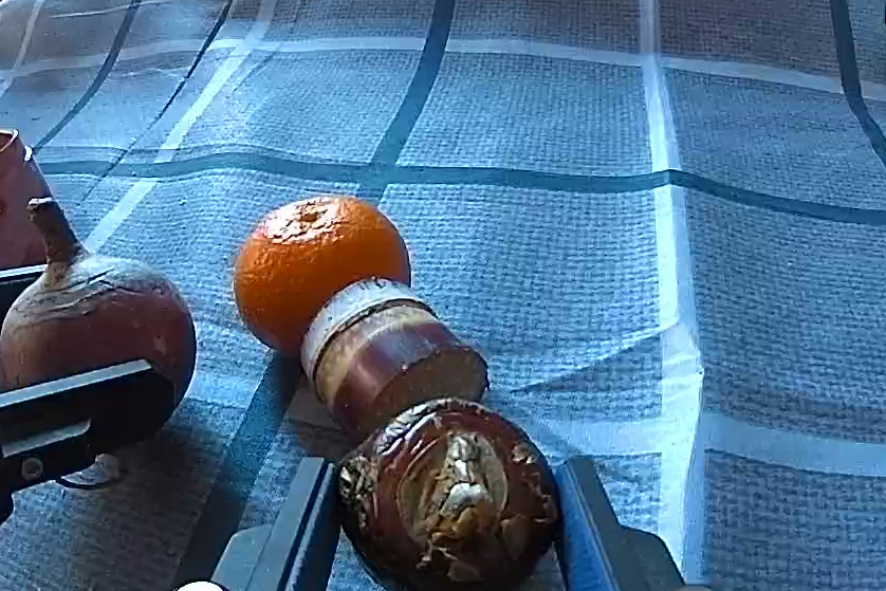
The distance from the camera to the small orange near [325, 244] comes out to 157 mm.
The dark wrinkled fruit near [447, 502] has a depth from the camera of 103 mm.
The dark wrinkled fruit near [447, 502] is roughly 37 mm across.
